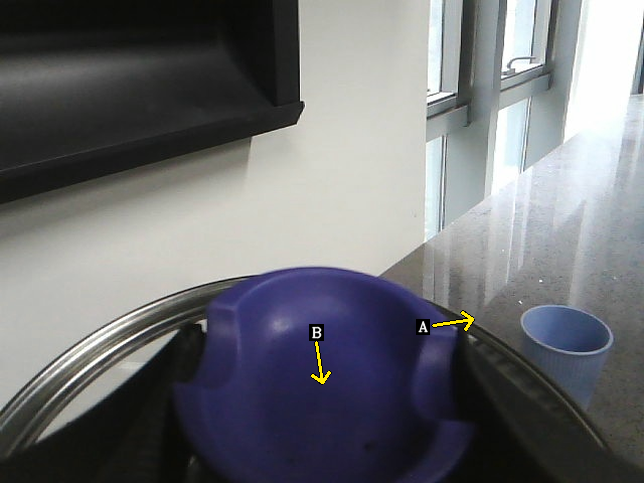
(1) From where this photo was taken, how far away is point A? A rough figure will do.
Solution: About 69 cm.
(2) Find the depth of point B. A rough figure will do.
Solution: About 11 cm.
